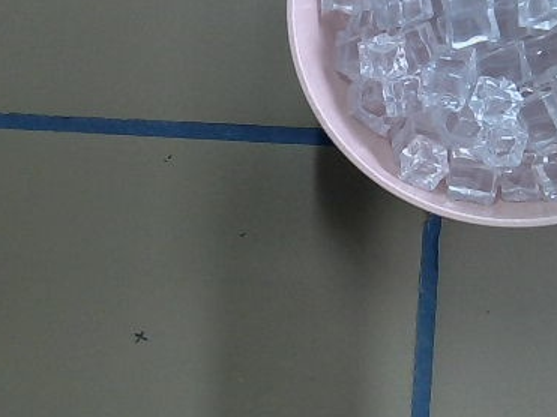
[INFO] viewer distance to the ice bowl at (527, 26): 32.7cm
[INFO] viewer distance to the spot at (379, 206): 40.3cm
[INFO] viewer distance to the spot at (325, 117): 31.9cm
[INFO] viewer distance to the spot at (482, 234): 39.1cm
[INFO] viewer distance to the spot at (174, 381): 42.1cm
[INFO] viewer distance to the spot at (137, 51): 43.6cm
